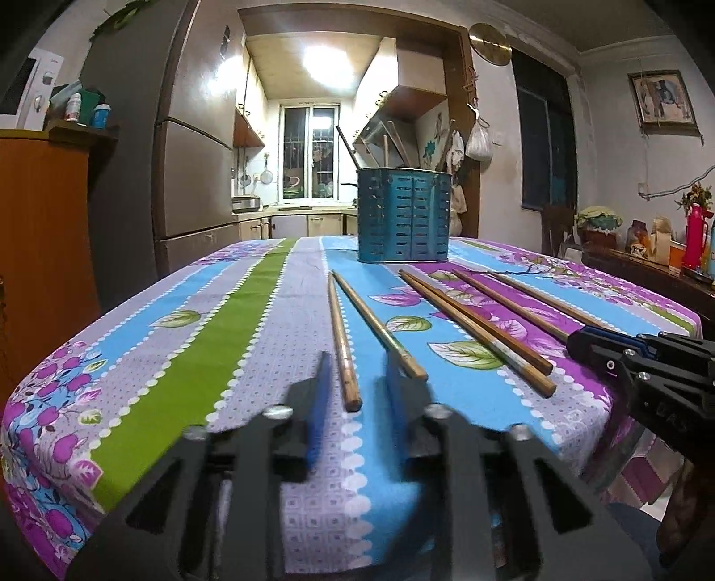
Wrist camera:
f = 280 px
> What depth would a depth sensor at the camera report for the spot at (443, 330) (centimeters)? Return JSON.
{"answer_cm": 18.1}
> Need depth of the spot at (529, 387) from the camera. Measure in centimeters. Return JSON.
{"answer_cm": 11.2}
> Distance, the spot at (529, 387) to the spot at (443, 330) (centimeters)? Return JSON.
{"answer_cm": 7.7}
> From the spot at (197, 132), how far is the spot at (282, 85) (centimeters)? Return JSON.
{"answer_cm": 256.5}
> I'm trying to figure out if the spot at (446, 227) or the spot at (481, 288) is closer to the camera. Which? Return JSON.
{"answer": "spot at (481, 288)"}
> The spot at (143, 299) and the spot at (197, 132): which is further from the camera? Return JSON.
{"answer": "spot at (197, 132)"}
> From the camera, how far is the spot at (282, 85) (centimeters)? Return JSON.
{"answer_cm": 239.1}
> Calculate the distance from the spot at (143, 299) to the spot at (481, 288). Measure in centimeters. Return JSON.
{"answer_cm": 37.5}
